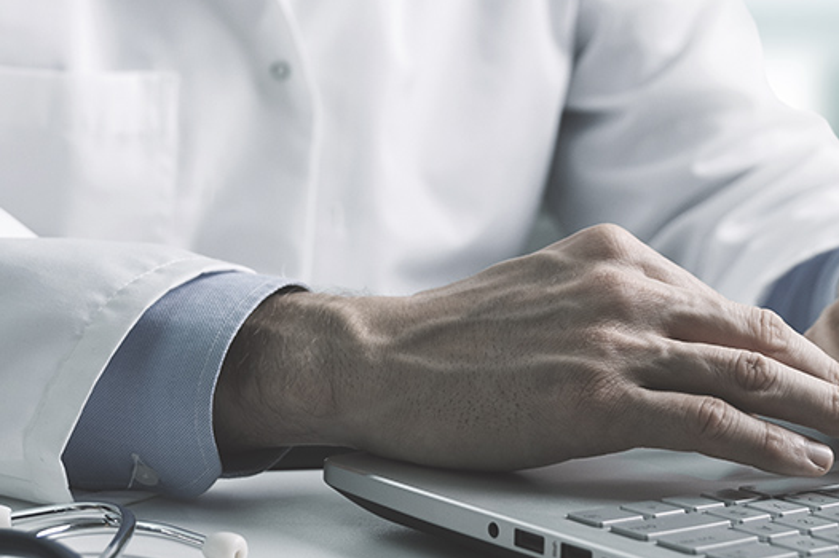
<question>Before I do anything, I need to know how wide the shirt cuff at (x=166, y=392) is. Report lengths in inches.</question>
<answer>4.5</answer>
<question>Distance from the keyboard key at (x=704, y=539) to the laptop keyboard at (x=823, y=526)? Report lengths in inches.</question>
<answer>2.0</answer>
